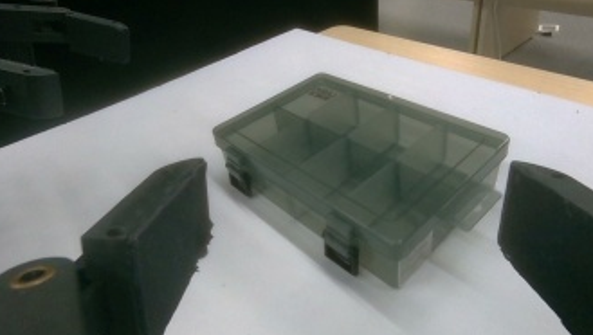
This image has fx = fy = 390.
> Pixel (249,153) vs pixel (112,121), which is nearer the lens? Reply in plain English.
Pixel (249,153) is nearer.
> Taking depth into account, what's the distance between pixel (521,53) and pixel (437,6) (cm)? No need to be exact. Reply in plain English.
~85 cm
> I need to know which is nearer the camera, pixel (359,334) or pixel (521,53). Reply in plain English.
Pixel (359,334) is closer.
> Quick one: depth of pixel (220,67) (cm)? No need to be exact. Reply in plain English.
The depth is 56 cm.
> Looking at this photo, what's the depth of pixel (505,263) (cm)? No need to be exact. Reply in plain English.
Maybe 24 cm.
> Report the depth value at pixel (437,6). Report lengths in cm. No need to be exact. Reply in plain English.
It's roughly 256 cm from the lens.
